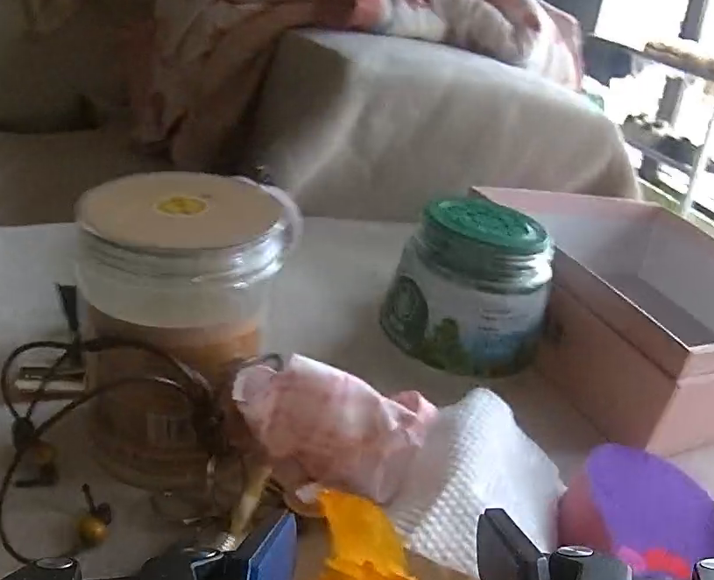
1. Is it the case that the point at 314,381 is closer to the camera than the point at 171,154? Format: JSON
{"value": true}
2. What's the distance from my viewpoint to the pink cloth at 330,418, in cm? Format: JSON
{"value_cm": 20.9}
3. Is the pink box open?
Yes, it's open.
4. What's the z-distance of the green-lidded jar at 470,291 from the camera, in cm? Format: JSON
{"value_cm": 29.9}
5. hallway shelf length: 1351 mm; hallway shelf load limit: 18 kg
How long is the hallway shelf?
The hallway shelf is 1351 mm long.
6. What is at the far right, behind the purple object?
A pink box.
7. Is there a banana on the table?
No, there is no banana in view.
